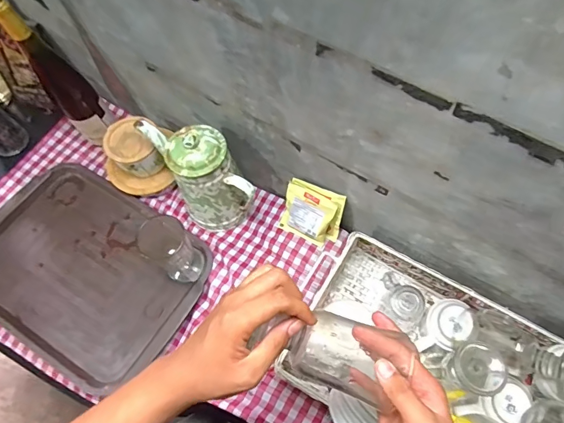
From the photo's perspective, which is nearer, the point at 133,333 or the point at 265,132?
the point at 265,132

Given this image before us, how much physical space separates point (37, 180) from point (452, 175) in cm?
78.6

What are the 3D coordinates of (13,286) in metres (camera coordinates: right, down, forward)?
(-0.490, 0.138, 0.756)

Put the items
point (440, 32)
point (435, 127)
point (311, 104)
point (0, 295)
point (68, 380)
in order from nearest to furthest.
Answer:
point (440, 32), point (435, 127), point (311, 104), point (68, 380), point (0, 295)

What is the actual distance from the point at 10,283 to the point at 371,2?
0.782 metres

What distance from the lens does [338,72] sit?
405 mm

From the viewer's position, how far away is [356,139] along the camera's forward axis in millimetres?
480

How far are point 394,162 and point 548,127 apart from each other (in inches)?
7.12

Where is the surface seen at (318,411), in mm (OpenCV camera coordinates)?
(56, 302, 586)

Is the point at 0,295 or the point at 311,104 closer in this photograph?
the point at 311,104

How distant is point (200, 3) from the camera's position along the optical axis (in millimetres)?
441

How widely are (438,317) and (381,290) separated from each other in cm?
11.0

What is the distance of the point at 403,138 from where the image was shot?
425 mm

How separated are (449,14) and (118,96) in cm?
72.4

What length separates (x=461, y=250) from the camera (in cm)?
55.0

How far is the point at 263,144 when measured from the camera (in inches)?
24.99

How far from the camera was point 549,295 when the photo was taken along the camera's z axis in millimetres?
509

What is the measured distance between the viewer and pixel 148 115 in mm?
804

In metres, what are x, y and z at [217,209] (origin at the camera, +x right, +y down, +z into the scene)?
(-0.113, -0.003, 0.706)

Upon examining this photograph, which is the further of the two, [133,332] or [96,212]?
[96,212]

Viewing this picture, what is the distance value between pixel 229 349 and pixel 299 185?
0.376m

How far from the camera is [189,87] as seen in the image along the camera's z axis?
2.053ft

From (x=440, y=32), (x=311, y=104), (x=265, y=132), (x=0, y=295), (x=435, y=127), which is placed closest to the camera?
(x=440, y=32)
